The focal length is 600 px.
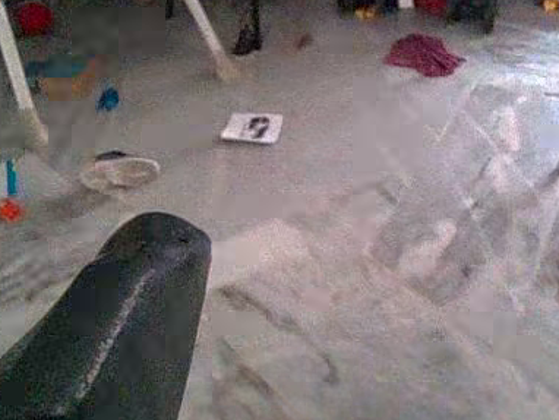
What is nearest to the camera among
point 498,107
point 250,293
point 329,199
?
point 250,293

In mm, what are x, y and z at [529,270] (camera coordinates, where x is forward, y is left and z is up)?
(1078, -472, -114)

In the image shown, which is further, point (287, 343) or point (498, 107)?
point (498, 107)

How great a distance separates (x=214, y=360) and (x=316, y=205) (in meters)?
0.411

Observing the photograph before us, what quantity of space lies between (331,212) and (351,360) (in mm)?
361

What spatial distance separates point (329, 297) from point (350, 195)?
285 mm

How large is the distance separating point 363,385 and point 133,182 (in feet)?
2.240

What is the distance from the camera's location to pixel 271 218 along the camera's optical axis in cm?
123.2

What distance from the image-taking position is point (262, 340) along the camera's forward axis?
39.62 inches

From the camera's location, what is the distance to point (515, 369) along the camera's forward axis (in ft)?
3.034

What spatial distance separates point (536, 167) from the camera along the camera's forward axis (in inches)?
51.55

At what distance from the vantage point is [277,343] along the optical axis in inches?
39.32

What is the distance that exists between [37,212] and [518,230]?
0.980m

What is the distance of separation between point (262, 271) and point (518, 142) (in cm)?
71.3

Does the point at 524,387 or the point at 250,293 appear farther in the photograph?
the point at 250,293

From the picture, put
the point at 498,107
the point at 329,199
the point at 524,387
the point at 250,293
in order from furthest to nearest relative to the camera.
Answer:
the point at 498,107, the point at 329,199, the point at 250,293, the point at 524,387

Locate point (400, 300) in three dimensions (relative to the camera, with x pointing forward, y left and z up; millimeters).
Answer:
(1046, -216, -163)

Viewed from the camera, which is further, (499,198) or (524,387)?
(499,198)

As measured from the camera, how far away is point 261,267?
113.0 centimetres

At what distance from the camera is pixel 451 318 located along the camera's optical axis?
100.9cm

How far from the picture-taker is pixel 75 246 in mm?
1202

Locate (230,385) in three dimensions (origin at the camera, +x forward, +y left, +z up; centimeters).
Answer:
(94.7, 7.4, -27.6)

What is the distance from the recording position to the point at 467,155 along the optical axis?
4.444 ft
